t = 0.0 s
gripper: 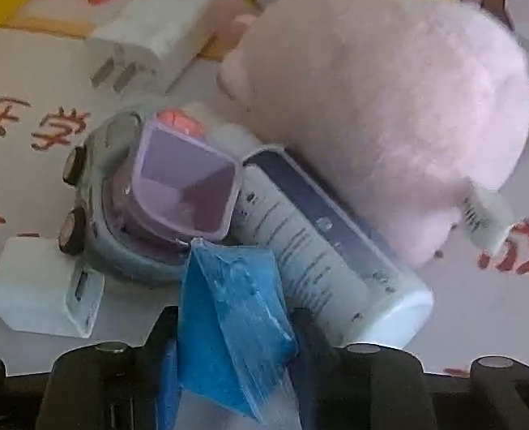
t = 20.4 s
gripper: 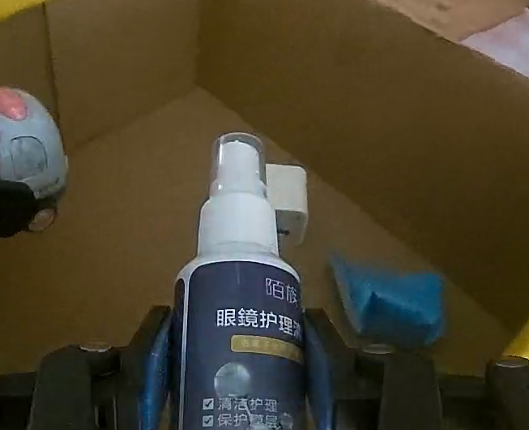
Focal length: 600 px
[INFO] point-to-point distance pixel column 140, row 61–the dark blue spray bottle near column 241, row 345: 9 inches
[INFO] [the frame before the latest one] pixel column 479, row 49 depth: 6 inches
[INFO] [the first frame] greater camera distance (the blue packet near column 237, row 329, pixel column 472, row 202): pixel column 472, row 202
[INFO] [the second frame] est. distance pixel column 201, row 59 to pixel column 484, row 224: 7 inches
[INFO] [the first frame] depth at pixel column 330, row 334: 6 inches
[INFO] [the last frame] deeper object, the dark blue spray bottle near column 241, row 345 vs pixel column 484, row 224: pixel column 484, row 224
